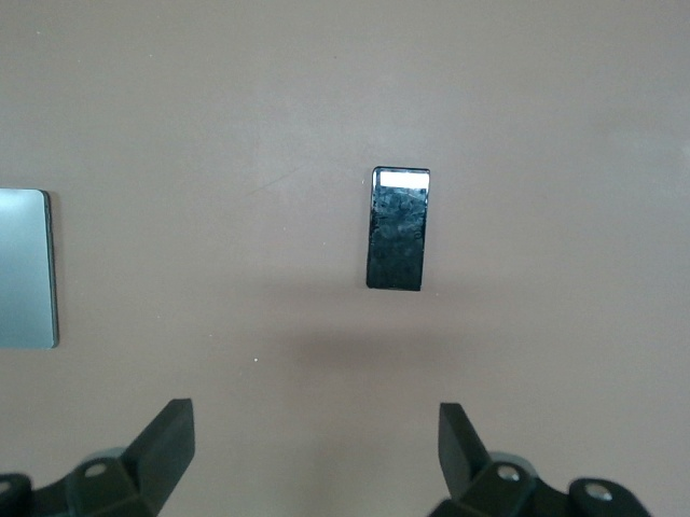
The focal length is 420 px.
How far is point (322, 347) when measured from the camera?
0.562m

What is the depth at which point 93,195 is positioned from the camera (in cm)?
53.6

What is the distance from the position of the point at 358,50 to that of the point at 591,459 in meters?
0.638

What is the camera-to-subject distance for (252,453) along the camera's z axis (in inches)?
22.87

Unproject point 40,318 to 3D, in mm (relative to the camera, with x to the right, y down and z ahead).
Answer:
(-408, 77, 549)

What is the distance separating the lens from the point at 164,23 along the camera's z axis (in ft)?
1.673

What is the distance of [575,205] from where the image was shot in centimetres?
53.8

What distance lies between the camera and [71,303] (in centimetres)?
55.3

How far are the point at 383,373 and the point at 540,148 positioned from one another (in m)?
0.359

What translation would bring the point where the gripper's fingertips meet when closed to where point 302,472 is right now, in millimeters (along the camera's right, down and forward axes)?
(-53, 239, 420)

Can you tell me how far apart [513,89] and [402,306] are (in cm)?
30.9

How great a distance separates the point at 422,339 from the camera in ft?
1.839

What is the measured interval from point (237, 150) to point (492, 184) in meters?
0.328

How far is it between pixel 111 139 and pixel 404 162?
375mm

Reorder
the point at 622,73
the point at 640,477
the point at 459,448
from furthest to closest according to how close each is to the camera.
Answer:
the point at 640,477 > the point at 622,73 > the point at 459,448

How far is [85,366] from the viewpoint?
565mm

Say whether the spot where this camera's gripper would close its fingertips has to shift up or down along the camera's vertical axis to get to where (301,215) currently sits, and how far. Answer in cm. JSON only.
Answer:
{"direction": "up", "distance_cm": 11.7}

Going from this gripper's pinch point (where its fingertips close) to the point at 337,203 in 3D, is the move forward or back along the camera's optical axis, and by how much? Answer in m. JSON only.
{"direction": "forward", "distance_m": 0.375}

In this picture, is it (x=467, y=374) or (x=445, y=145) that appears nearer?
(x=445, y=145)

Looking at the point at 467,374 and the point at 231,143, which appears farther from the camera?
the point at 467,374

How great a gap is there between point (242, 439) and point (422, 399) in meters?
0.256

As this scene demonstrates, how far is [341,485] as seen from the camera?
587 mm

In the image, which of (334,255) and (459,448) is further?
(334,255)

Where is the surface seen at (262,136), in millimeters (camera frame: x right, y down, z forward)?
(-108, -157, 527)

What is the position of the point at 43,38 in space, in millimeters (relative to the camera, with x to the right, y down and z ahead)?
(-377, -275, 513)

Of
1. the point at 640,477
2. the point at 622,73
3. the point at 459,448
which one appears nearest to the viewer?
the point at 459,448

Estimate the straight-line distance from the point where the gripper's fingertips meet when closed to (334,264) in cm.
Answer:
38.8
